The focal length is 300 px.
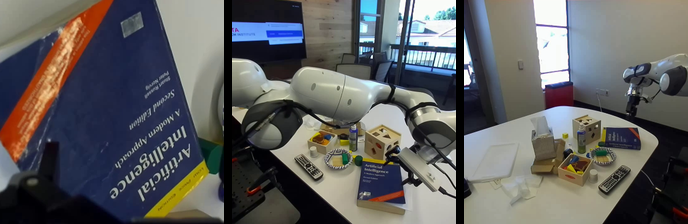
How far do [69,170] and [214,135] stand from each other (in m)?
0.27

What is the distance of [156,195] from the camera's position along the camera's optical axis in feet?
1.07

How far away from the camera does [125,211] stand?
0.30 metres

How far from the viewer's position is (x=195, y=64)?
38.5 cm

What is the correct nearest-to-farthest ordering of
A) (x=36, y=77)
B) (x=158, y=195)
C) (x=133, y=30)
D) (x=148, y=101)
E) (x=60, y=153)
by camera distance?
(x=36, y=77)
(x=60, y=153)
(x=133, y=30)
(x=148, y=101)
(x=158, y=195)

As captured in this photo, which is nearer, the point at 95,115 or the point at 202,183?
the point at 95,115

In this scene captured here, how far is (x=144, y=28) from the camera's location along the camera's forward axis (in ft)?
0.88

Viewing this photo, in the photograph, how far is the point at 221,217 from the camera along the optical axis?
1.639 ft

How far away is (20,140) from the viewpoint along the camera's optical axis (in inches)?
8.15

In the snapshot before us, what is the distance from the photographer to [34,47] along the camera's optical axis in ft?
0.66

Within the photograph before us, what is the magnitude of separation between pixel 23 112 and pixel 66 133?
0.144ft

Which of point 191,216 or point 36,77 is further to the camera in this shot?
point 191,216

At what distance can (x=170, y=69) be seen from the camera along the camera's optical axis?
0.30 m

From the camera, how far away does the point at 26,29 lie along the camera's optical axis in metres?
0.25

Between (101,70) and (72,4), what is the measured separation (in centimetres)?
7.0

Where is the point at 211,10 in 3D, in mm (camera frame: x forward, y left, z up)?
(381, -120, 124)

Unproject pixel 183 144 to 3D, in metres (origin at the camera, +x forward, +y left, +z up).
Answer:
(0.335, -0.077, -0.036)

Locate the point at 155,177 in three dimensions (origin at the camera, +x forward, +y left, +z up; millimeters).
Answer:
(320, -46, -69)

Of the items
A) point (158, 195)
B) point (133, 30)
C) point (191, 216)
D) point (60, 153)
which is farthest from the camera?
point (191, 216)

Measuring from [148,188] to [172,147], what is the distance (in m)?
0.05

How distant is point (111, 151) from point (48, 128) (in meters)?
0.07

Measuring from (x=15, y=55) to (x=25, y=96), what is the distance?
0.03m

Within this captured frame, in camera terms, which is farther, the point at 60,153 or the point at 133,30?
the point at 133,30
